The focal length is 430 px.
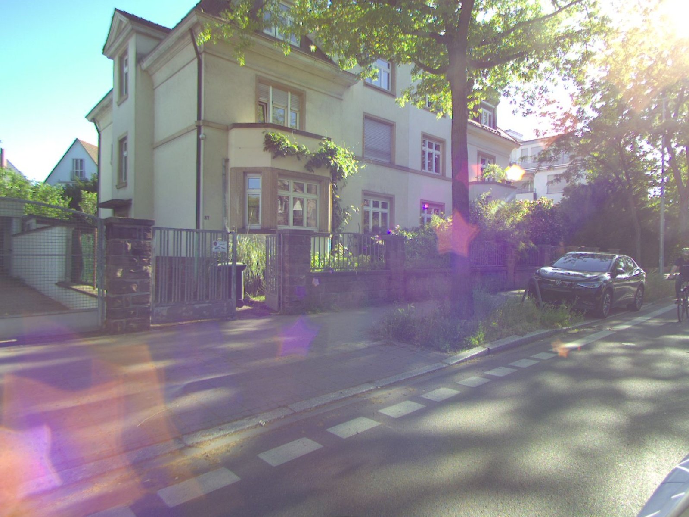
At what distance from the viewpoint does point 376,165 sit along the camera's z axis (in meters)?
18.3

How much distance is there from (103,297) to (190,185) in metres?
7.45

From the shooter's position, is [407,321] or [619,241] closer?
[407,321]

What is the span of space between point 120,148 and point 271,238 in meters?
11.1

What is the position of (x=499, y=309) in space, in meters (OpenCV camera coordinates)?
(3.11, 0.99, 8.56)

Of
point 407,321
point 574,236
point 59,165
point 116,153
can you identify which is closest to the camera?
point 407,321

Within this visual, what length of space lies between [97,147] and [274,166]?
1377cm

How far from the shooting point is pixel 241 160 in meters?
13.3

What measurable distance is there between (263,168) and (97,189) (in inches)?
528

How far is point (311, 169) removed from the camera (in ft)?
47.0

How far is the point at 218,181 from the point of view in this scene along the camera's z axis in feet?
44.0

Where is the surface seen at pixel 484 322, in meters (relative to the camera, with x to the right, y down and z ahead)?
(2.52, 1.10, 7.69)

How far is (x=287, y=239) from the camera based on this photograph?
30.3 feet

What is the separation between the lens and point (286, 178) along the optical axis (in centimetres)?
1391

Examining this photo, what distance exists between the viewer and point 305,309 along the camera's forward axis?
30.8 ft

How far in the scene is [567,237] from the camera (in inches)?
1083

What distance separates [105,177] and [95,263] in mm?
15237

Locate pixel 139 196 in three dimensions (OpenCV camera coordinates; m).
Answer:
(-7.63, -2.23, 15.90)

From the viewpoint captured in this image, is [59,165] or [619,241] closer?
[619,241]

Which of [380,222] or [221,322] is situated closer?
[221,322]

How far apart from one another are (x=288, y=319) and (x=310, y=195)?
7.02 m

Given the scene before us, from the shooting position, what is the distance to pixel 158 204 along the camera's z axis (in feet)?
52.1

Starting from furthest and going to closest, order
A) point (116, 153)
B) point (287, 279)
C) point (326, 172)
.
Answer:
point (116, 153) → point (326, 172) → point (287, 279)
